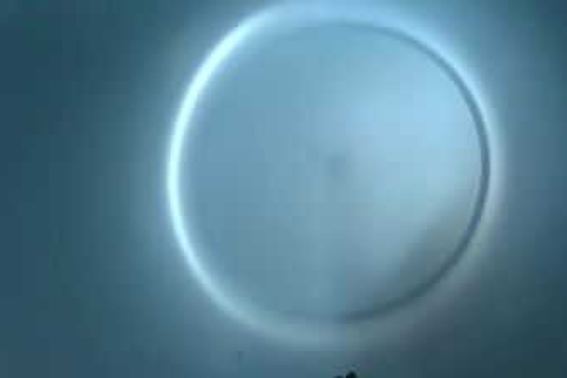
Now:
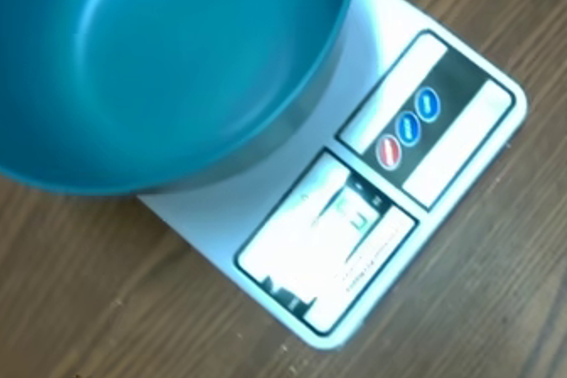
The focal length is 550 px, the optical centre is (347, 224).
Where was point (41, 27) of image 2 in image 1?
[135, 207]
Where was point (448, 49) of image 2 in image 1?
out of view
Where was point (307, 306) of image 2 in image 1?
out of view
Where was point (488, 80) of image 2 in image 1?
out of view
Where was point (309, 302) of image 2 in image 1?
out of view
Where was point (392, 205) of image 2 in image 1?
out of view
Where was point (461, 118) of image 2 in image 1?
out of view
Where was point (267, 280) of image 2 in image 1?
out of view
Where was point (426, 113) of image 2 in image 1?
out of view
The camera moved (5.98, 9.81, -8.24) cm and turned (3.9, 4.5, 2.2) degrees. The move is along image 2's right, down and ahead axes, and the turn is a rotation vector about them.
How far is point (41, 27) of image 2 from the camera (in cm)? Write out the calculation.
In image 1: (135, 207)
Lens distortion: small
Corrected for the turn = (135, 207) rotated by (-3.9, -4.5, -2.2) degrees = (84, 254)
Disparity in y = 254 - 27 = 227 px
Pixels from centre = 254 - 224 = 30 px
Depth = (focal length * move down - pixels from centre * move ahead) / disparity = (550 * 9.81 - 30 * (-8.24)) / 227 = (5395.5 - (-247.2)) / 227 = 5642.7 / 227 = 24.9 cm
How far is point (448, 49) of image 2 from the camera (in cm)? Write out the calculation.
In image 1: out of view, so can't triangulate
Estimated depth ≈ 25.4 cm
